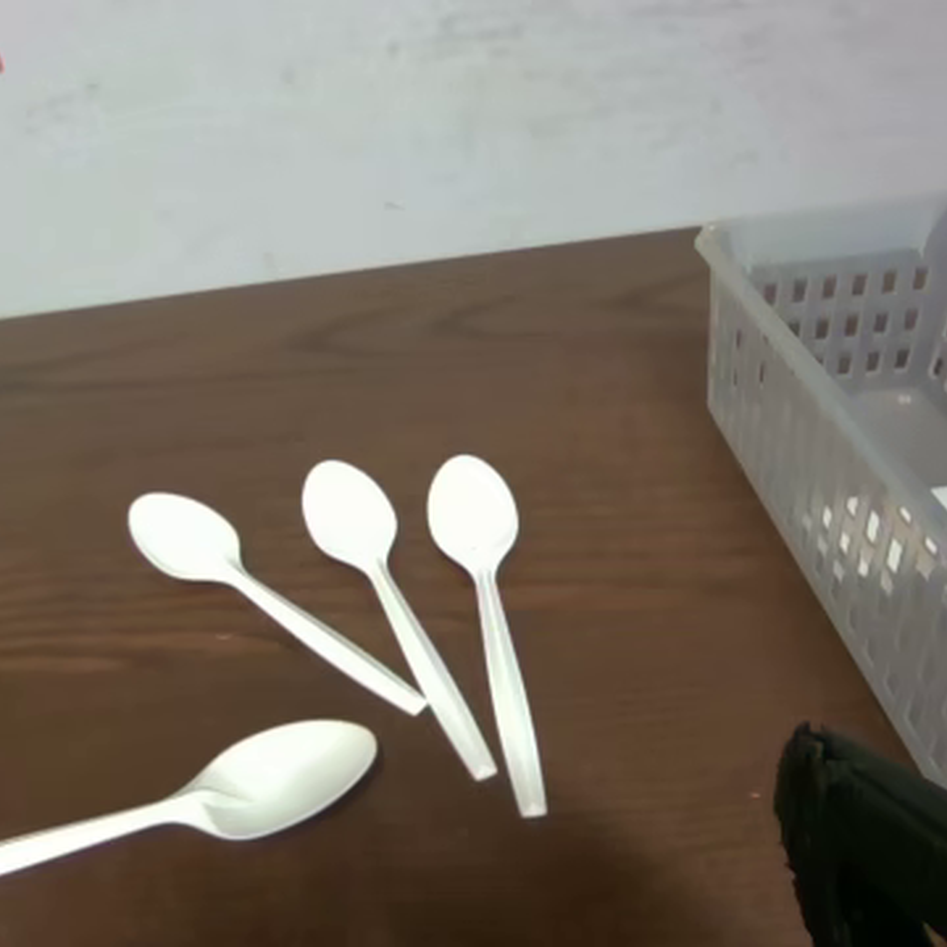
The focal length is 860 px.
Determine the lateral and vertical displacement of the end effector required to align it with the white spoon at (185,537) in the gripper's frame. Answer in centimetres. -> left 8.0 centimetres / down 11.7 centimetres
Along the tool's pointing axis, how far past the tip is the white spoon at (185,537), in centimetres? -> about 25.2 centimetres
